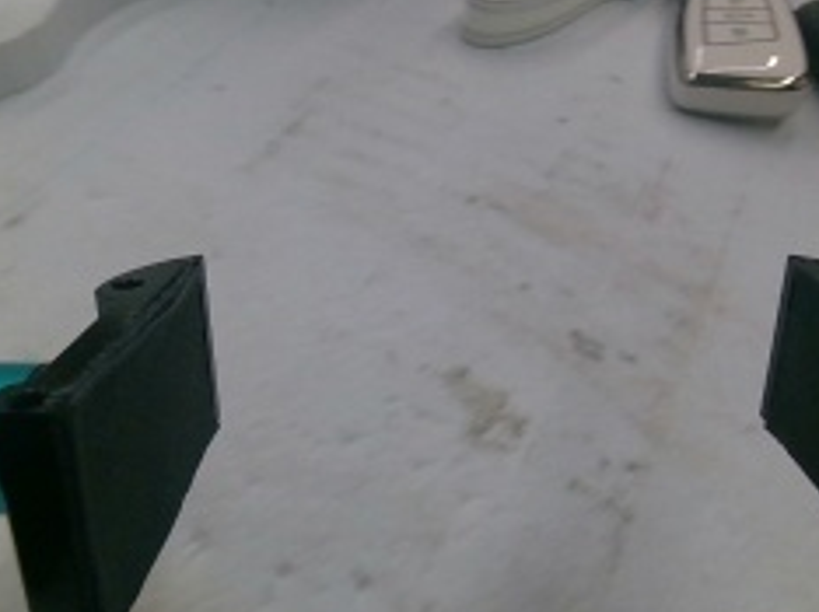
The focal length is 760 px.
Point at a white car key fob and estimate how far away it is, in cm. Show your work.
Pixel: (740, 68)
Endpoints: (673, 50), (803, 50)
Apparent size = 803 - 673 = 130 px
Actual size: about 4.0 cm
Distance = focal length * actual size / apparent size = 760 * 4.0 / 130 = 23.4 cm
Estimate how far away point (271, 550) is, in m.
0.139
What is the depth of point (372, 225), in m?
0.194
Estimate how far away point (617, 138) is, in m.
0.230
